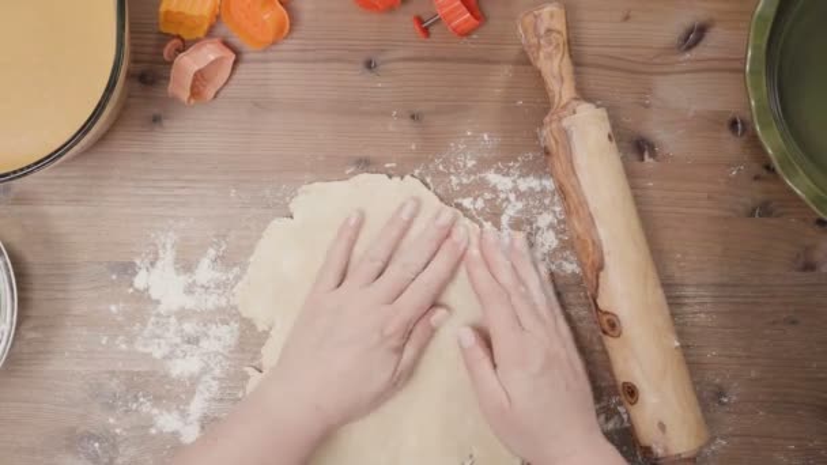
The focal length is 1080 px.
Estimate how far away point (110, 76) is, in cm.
73.0
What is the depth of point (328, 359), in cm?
75.8
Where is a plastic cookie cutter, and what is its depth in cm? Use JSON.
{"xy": [199, 70], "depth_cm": 78.4}
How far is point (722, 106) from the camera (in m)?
0.79
